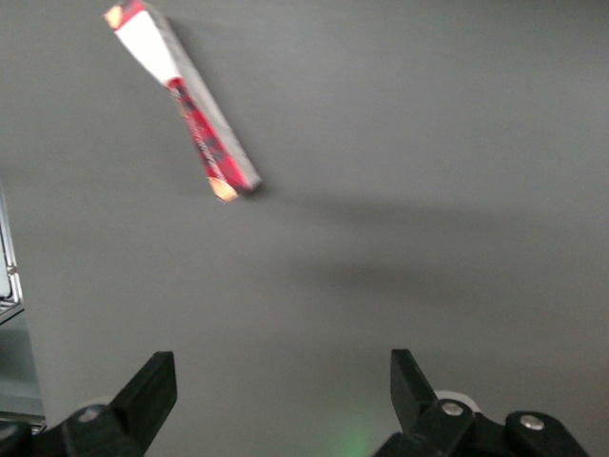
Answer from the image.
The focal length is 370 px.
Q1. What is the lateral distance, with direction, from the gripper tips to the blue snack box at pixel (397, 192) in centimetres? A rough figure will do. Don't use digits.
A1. blue snack box not visible

